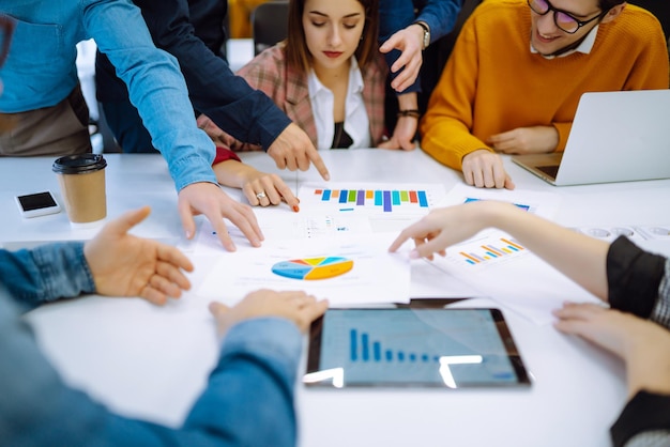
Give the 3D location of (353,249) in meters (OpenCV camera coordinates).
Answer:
(0.03, 0.05, 0.94)

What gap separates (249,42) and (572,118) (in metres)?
2.37

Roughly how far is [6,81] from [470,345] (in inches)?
45.2

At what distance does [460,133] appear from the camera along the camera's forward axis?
4.84 ft

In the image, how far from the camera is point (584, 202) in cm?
119

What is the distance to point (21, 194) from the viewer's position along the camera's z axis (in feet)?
3.90

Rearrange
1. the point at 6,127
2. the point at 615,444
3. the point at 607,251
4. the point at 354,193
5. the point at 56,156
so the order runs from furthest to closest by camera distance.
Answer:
the point at 56,156 → the point at 354,193 → the point at 6,127 → the point at 607,251 → the point at 615,444

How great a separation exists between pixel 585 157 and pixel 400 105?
1.93 ft

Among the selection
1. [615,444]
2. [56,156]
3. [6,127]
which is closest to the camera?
[615,444]

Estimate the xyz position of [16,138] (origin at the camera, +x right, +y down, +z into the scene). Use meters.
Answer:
(-0.84, -0.22, 1.42)

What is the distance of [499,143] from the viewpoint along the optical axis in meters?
1.54

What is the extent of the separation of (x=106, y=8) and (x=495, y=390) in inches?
41.0

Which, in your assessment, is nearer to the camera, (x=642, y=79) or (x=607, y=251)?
(x=607, y=251)

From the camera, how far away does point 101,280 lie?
788 mm

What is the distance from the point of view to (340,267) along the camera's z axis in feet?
2.85

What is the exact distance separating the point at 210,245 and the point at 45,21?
63cm

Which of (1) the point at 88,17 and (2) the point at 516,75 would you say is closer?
(1) the point at 88,17

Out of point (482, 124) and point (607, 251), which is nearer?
point (607, 251)

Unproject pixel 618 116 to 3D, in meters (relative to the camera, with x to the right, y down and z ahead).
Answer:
(0.63, -0.24, 1.20)

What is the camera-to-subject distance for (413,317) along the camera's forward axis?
75cm

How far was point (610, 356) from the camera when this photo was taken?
667mm

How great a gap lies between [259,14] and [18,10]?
4.14ft

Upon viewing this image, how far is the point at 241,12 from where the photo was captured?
3670 mm
